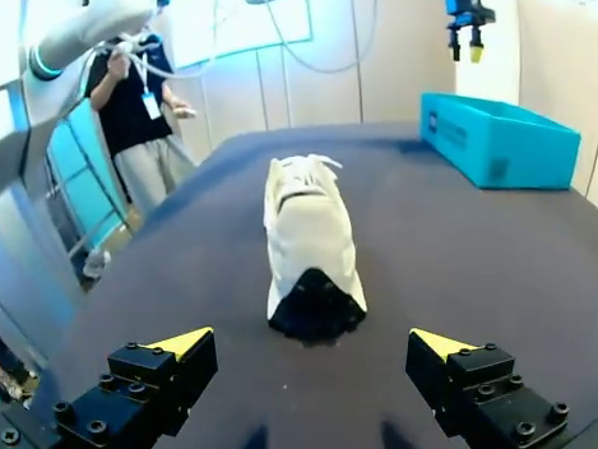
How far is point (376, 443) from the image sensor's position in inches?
5.28

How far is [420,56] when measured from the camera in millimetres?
1384

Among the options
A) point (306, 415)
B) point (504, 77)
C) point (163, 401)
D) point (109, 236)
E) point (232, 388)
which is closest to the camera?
point (163, 401)

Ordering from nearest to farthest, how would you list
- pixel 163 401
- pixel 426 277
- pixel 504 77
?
pixel 163 401 → pixel 426 277 → pixel 504 77

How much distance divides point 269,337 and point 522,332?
0.25 meters

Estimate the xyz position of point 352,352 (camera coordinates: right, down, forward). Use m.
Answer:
(0.044, 0.108, 0.205)

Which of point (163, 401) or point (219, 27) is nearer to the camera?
point (163, 401)

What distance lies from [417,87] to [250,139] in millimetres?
1314

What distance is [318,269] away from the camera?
0.19 meters

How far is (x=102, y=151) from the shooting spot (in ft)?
6.31

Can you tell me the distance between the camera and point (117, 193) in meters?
2.16

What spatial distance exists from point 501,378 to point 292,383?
0.17 meters

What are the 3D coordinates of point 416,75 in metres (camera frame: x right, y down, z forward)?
(0.768, -1.008, 1.478)

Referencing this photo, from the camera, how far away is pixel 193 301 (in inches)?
10.95

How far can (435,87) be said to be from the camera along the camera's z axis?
4.733ft

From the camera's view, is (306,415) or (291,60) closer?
(306,415)

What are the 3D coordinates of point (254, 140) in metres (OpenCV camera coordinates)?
(-0.150, -0.279, 0.860)

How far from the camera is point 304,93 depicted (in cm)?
182.0

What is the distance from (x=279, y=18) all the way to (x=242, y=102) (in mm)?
700

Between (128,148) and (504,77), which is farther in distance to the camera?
(504,77)

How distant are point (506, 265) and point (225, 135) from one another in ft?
6.69

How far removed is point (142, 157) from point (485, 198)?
4.286 ft

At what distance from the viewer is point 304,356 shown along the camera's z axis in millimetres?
208
